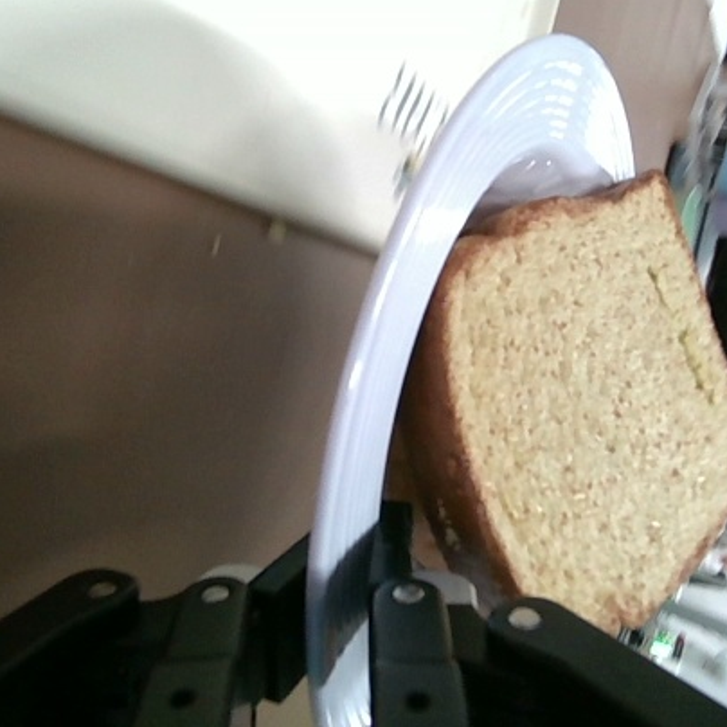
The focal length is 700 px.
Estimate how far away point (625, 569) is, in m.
0.188
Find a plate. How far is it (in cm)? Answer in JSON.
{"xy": [538, 132], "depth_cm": 17.9}
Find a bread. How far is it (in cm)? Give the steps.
Pixel: (574, 421)
Opposite edges: (499, 215), (641, 623)
Span in pixels = sqrt((641 - 499)^2 + (623 - 215)^2) = 432 px
Real span ≈ 11.7 cm
Depth = focal length * real span / span in pixels = 700 * 11.7 / 432 = 19.0 cm
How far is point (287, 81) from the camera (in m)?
0.252
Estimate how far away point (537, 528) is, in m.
0.166
